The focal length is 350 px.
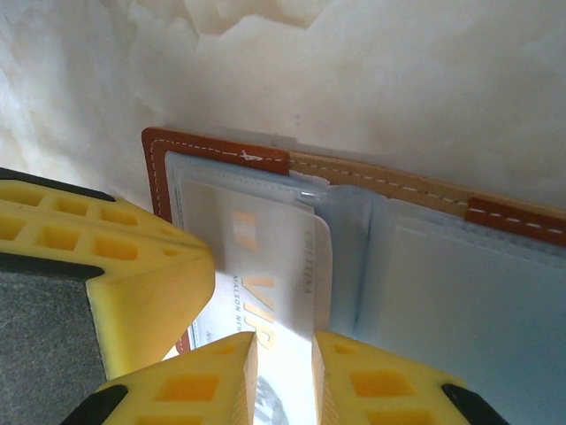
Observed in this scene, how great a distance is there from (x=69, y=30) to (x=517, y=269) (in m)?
0.160

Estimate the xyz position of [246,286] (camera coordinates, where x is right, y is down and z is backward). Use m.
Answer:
(-0.011, 0.022, -0.108)

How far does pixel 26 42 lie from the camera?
14.6 cm

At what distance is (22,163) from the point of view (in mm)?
194

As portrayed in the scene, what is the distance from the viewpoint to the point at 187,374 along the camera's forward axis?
0.229ft

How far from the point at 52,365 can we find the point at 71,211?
0.042 m

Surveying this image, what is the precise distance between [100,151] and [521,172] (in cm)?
14.7

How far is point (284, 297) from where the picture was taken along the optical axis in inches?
3.93

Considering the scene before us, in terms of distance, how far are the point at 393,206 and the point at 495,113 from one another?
27 mm

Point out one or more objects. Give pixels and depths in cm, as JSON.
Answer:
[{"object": "tucked-in white credit card", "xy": [264, 257], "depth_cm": 9.9}, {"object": "open card holder", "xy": [221, 155], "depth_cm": 10.2}, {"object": "table", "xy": [398, 80], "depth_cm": 7.2}]

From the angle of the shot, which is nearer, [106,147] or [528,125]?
[528,125]

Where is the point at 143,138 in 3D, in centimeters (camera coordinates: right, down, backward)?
(-4.8, -2.7, -12.0)

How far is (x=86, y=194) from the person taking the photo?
103mm

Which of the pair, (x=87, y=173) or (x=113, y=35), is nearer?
(x=113, y=35)

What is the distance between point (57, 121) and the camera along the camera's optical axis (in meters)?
0.156

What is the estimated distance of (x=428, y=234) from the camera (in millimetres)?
76

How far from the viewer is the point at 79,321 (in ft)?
0.228

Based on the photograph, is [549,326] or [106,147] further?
[106,147]
